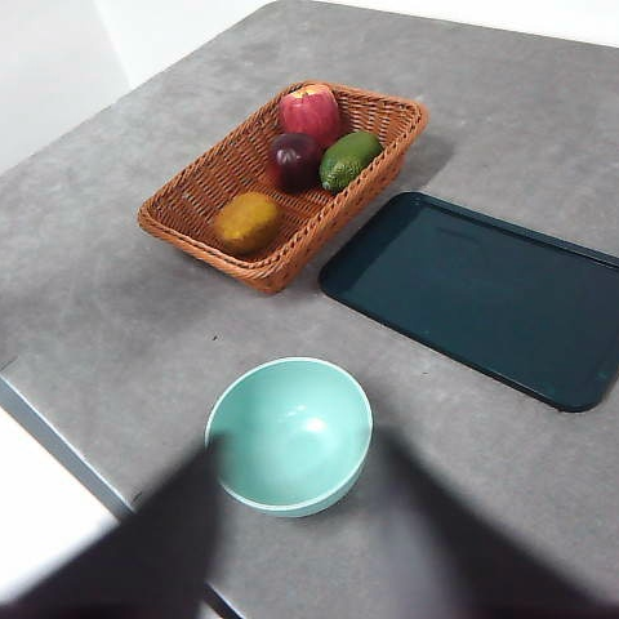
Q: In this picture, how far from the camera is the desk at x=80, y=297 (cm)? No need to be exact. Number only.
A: 62
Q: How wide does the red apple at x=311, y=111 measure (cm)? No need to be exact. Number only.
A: 7
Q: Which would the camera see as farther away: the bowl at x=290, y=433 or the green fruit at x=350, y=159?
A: green fruit
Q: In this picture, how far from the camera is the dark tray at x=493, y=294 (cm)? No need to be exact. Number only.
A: 51
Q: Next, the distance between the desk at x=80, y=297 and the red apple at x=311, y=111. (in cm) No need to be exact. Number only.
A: 32
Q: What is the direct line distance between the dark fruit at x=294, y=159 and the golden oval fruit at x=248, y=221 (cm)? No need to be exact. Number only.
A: 10
